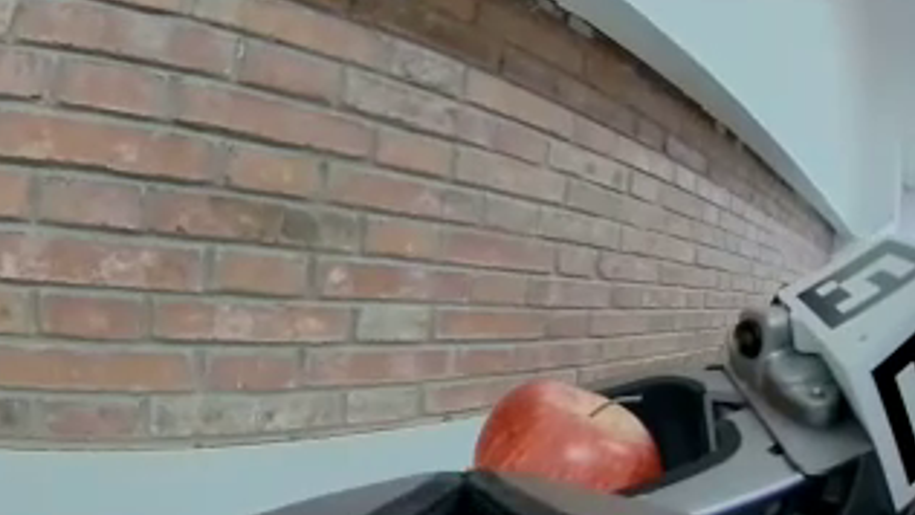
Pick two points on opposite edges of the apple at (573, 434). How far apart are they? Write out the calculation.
Physical size ~ 6.9 cm
Edge pixels: (486, 419), (657, 450)
Size in pixels = sqrt((657 - 486)**2 + (450 - 419)**2) = 174 px
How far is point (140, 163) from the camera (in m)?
0.388
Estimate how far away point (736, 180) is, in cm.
121.8
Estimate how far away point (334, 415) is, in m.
0.566
